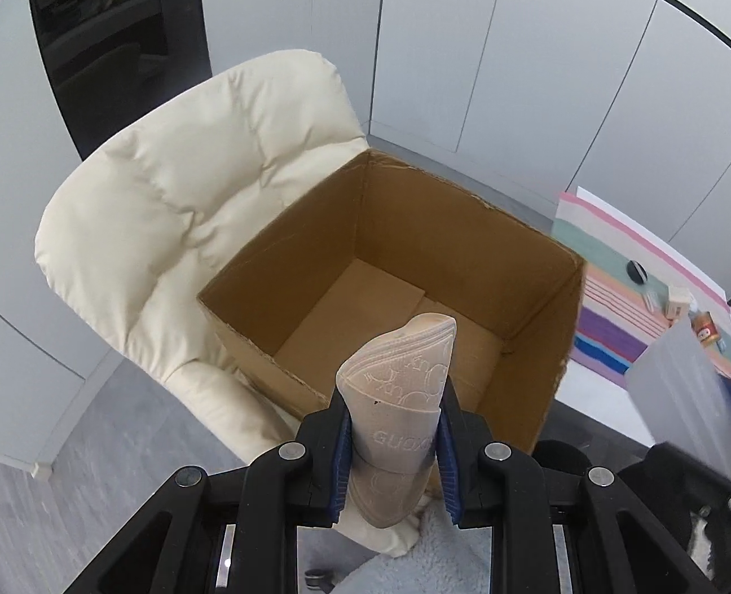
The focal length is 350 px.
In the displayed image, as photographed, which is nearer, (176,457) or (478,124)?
(176,457)

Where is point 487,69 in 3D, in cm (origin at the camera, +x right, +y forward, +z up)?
(40.5, 95.4, 78.7)

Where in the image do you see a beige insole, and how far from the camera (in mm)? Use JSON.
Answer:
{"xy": [400, 397], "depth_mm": 87}

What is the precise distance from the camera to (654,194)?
0.865 metres

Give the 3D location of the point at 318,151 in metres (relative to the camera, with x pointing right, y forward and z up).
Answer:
(-0.075, 0.506, 0.227)

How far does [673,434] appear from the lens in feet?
0.293

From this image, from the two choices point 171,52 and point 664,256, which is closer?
point 171,52

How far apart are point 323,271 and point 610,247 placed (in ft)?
1.869

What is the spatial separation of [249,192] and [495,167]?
1.084 meters

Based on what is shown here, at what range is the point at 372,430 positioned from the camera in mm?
88

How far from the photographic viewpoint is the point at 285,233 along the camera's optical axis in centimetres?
34.7

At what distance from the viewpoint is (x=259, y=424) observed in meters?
0.326

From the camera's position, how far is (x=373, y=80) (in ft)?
4.108

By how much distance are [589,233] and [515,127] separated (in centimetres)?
67.5

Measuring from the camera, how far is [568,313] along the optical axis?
0.312 meters

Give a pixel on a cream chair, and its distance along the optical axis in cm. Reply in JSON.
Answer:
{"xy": [179, 198], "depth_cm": 37.6}

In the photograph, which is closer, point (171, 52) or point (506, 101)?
point (171, 52)

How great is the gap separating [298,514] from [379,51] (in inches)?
58.02

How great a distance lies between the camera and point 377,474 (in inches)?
3.61
